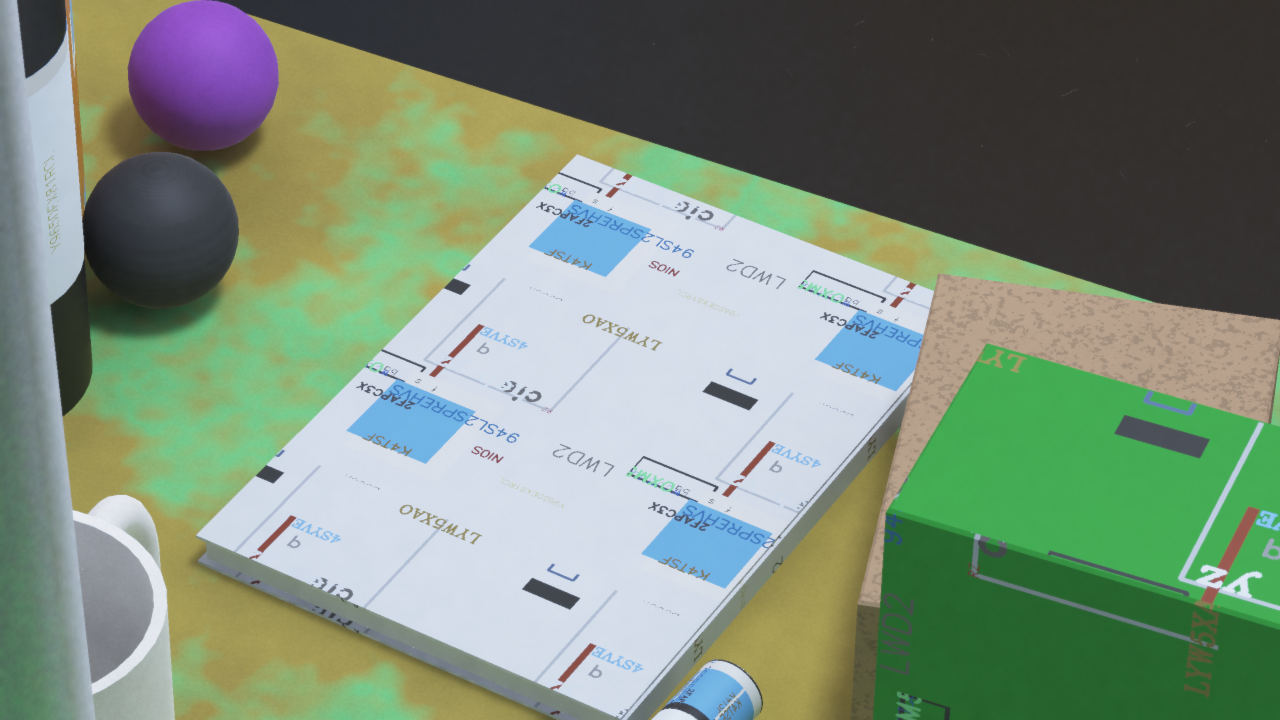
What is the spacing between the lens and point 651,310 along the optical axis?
4.411 feet

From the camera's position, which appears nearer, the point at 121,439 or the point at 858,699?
the point at 858,699

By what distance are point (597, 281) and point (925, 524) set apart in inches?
13.30

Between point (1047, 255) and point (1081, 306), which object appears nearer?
point (1081, 306)

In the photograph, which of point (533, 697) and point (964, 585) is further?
point (533, 697)

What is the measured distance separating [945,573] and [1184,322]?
259 millimetres

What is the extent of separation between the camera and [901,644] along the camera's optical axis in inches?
41.42

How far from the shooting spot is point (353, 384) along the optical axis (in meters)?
1.319

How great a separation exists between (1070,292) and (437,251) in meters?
0.193

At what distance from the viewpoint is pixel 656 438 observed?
4.279 ft

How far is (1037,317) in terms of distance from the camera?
50.26 inches

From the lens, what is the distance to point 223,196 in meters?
1.342

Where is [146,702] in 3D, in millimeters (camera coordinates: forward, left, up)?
(1124, 112, -78)

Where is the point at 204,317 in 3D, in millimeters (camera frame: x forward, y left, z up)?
(1355, 119, 12)

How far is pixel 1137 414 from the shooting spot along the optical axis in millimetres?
1054

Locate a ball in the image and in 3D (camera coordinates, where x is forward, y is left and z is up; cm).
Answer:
[160,230], at (132.8, 12.9, 3.5)

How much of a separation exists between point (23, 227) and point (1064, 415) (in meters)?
0.374

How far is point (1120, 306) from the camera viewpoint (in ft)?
4.201
